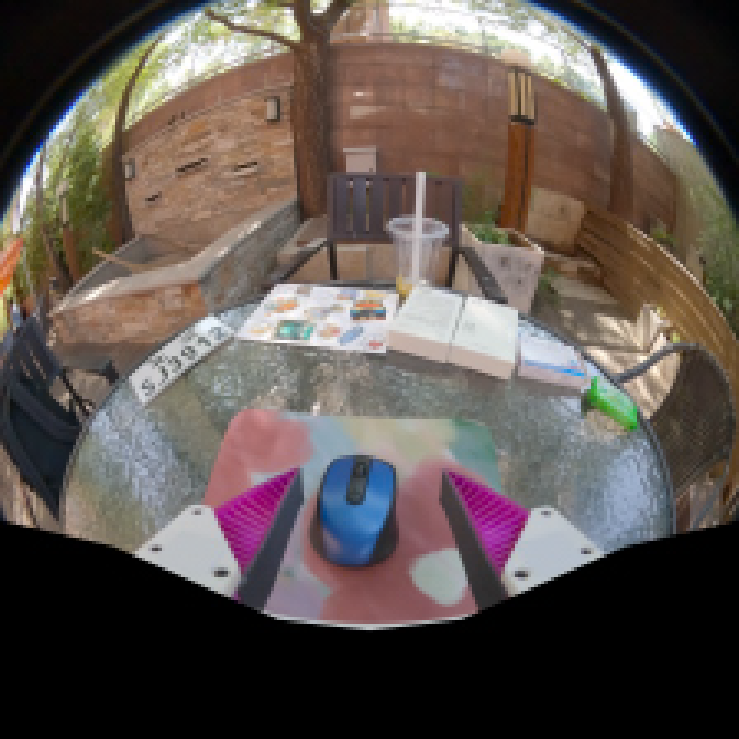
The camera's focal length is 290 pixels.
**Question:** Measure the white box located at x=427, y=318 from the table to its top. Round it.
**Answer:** As it sits, the white box located at x=427, y=318 is 3 centimetres tall.

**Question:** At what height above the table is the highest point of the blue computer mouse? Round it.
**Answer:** Measured up from the table, the highest point of the blue computer mouse is at 4 centimetres.

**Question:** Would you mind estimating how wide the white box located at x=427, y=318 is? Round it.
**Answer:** The white box located at x=427, y=318 is approximately 7 centimetres in width.

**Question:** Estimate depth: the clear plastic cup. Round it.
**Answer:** The camera is separated from the clear plastic cup by 39 centimetres.

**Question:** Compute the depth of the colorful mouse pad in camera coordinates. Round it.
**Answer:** From the lens, the colorful mouse pad is about 16 centimetres away.

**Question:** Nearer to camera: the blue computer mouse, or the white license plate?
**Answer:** Between the blue computer mouse and the white license plate, the lens is nearest to the blue computer mouse.

